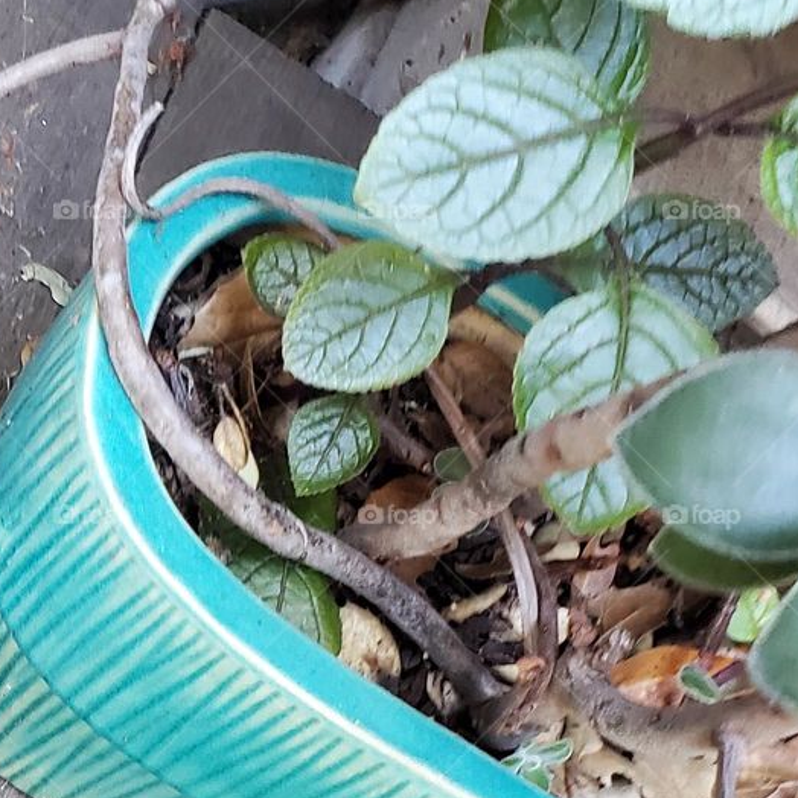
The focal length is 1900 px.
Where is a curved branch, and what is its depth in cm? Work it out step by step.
Pixel: (197, 446)
Endpoints: (124, 44), (477, 708)
Span in the image = sqrt((477 - 124)**2 + (708 - 44)**2) = 752 px
Real span ~ 22.3 cm
Distance from the camera = focal length * real span / span in the image = 1900 * 22.3 / 752 = 56.3 cm
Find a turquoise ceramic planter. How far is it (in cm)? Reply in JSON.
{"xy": [334, 750], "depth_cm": 55.2}
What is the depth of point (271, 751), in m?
0.562
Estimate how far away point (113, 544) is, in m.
0.557
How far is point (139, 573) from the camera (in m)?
0.553
